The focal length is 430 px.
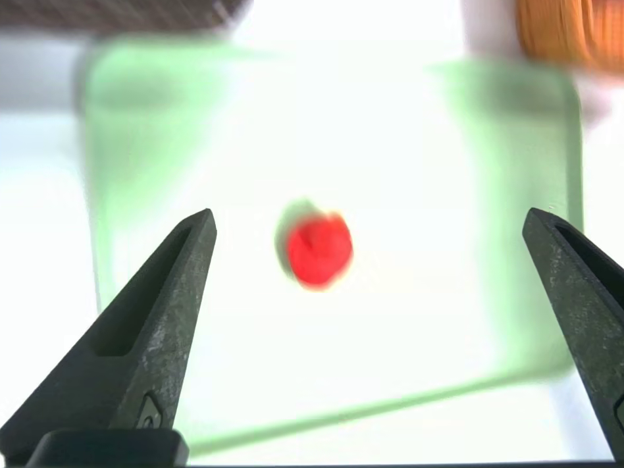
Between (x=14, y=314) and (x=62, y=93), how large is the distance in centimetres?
13.6

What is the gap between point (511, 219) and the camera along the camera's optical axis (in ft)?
1.132

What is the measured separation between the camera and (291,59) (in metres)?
0.294

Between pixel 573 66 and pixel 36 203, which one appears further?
pixel 573 66

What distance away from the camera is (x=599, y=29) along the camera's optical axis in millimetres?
359

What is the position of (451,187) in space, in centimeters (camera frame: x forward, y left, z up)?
(32.9, -11.0, 3.7)

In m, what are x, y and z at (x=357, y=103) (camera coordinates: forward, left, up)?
(0.308, -0.033, 0.095)

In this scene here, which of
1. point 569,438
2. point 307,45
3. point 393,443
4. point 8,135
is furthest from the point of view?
point 569,438

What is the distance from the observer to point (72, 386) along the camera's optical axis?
69 millimetres

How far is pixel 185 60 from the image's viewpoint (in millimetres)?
278

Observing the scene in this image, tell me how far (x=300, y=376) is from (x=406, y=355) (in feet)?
0.276

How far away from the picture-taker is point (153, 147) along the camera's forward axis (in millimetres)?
275

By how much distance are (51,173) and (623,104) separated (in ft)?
1.535

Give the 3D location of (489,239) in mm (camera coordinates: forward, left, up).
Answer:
(340, -145, -4)

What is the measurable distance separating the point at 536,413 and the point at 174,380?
375mm

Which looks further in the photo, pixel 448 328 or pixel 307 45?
pixel 448 328

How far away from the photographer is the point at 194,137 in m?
0.281

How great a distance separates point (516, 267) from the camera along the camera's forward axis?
1.142ft

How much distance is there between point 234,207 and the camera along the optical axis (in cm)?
28.8

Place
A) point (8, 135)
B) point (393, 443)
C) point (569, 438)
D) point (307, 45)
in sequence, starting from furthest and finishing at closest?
point (569, 438), point (393, 443), point (307, 45), point (8, 135)

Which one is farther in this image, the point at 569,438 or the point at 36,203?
the point at 569,438

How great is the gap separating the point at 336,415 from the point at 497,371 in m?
0.143

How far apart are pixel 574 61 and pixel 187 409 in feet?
1.162
